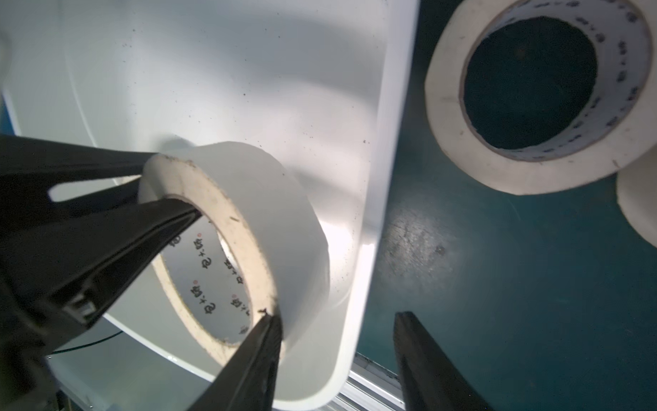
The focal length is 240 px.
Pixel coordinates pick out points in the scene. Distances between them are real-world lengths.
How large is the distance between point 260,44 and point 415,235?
20.4cm

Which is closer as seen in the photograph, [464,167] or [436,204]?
[464,167]

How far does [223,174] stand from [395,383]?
0.263 metres

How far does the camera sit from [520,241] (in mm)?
180

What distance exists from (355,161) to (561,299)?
0.184m

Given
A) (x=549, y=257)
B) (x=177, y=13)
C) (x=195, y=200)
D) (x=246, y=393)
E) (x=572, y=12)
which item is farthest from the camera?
(x=177, y=13)

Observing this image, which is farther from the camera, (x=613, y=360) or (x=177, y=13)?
(x=177, y=13)

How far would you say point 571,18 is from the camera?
137 mm

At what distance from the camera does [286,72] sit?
0.668 feet

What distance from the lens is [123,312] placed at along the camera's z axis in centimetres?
24.9

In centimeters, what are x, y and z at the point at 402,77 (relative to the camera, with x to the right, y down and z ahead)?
(3.0, -4.9, 9.6)

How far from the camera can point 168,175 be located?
0.356 ft

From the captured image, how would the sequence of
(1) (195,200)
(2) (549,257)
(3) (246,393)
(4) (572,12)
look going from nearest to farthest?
(3) (246,393)
(1) (195,200)
(4) (572,12)
(2) (549,257)

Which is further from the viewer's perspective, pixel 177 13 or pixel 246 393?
pixel 177 13

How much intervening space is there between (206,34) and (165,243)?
19.5cm

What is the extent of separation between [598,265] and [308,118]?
0.237 m

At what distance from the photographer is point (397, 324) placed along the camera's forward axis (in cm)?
10.1

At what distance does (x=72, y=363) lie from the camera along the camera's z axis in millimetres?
544

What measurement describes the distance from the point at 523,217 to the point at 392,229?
9.5 centimetres

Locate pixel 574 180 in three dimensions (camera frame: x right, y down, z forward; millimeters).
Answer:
(139, -13, 134)

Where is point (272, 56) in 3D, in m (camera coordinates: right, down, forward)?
(-0.049, -0.120, 0.204)

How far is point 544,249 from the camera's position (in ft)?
0.577

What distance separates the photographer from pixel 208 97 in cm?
23.7
